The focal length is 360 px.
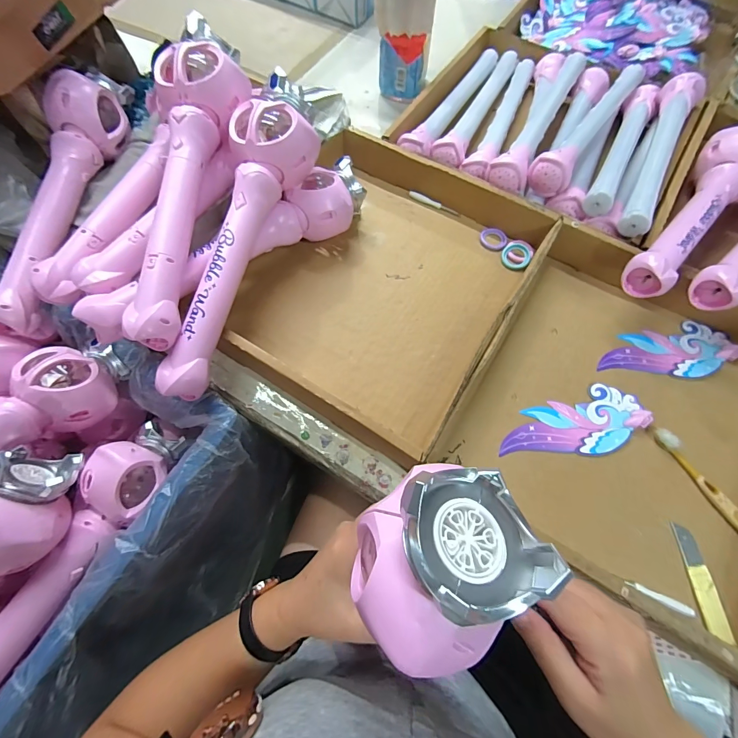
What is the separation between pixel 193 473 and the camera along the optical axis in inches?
14.55

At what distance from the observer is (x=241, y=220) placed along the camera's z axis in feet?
1.275

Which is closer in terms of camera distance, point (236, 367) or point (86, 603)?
point (86, 603)

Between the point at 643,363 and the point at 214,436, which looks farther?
the point at 643,363

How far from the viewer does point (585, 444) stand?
15.72 inches

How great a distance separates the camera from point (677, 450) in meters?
0.388

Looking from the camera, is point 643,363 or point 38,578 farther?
point 643,363

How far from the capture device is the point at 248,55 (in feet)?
2.163

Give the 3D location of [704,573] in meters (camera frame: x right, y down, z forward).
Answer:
(0.325, 0.198, 0.348)

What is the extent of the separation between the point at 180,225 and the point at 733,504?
2.106 feet

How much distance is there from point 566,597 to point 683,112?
663mm

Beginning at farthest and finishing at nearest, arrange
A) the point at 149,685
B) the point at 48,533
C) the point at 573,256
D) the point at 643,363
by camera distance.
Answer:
the point at 573,256 > the point at 643,363 > the point at 48,533 > the point at 149,685

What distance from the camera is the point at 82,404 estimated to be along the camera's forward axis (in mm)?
384

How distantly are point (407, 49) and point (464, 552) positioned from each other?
70.6cm

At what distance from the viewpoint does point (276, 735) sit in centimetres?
22.4

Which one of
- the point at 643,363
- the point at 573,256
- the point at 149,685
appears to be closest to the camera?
the point at 149,685

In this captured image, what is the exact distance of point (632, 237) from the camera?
17.77 inches

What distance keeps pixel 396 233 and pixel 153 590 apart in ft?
1.765

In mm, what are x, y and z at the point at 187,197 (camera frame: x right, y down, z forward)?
(-193, -182, 382)

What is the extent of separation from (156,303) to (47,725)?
1.277 feet

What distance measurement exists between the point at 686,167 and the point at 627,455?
0.406 metres

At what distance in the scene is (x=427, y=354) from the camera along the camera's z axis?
44.5 cm

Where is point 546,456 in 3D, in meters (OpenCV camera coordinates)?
(0.197, 0.097, 0.399)
